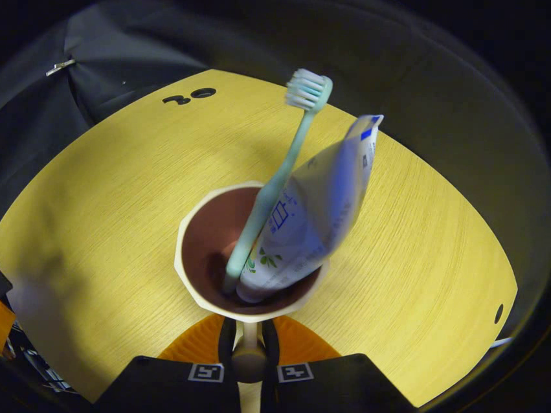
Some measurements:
Question: Which of point <126, 88> and point <287, 349> is at the greater distance from the camera?
Answer: Point <126, 88>.

Question: Which of point <228, 70> and point <87, 267> is at the greater distance from the camera?
Answer: Point <228, 70>.

Question: Which of point <331, 298> and point <105, 160> is at the greater distance from the camera?
Answer: Point <105, 160>.

Question: how far apart point <228, 70> and point <87, 267>
Answer: Approx. 0.629 m.

Question: please estimate depth for point <258, 160>
Answer: Approx. 0.283 m.

